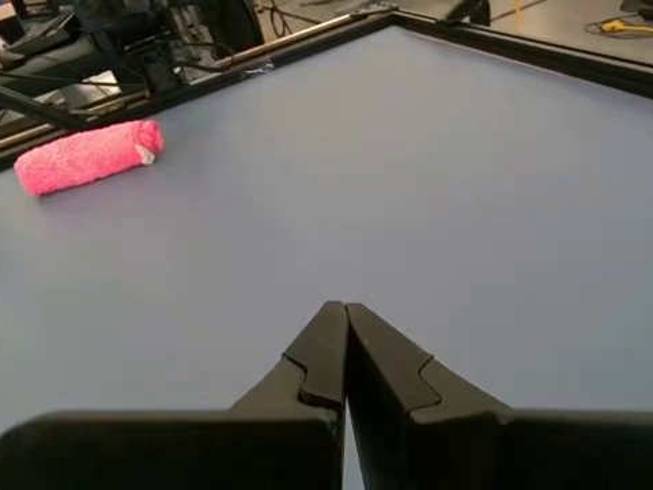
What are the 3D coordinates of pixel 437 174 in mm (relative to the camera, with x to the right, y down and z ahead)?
(87, -55, 352)

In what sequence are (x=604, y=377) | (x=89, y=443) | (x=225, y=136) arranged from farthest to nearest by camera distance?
1. (x=225, y=136)
2. (x=604, y=377)
3. (x=89, y=443)

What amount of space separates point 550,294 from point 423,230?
0.301 ft

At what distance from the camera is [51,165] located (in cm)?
47.7

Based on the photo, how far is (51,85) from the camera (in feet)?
3.174

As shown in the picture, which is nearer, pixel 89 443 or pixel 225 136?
pixel 89 443

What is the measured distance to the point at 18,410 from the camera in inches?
9.70

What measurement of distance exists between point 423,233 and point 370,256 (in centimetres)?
3.9

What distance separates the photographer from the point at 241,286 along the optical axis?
296mm

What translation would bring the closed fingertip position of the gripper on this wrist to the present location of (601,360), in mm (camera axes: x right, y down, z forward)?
(113, 30, 82)

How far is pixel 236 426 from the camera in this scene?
0.110ft

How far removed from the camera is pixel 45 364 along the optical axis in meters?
0.276

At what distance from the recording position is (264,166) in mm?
433

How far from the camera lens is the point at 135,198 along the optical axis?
446mm

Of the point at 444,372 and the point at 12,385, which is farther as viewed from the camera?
the point at 12,385

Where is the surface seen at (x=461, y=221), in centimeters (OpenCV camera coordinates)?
(8.9, -1.6, 29.7)

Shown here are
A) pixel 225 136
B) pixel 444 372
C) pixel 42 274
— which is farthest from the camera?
pixel 225 136

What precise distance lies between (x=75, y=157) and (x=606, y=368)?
1.706 feet

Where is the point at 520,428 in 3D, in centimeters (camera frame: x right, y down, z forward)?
(1.5, 1.5, 3.6)

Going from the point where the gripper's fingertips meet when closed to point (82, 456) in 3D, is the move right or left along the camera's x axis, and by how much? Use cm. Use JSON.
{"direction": "left", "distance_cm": 2.3}

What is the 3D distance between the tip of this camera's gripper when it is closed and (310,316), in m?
0.151

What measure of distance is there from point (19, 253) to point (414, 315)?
39.1 cm

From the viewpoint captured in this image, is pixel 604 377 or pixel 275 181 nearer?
pixel 604 377

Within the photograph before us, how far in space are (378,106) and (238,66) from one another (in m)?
0.300

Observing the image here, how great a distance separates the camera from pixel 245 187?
409mm

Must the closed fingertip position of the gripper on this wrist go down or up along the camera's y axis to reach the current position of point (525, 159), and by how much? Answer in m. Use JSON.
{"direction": "up", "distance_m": 0.083}

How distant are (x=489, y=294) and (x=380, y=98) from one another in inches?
12.80
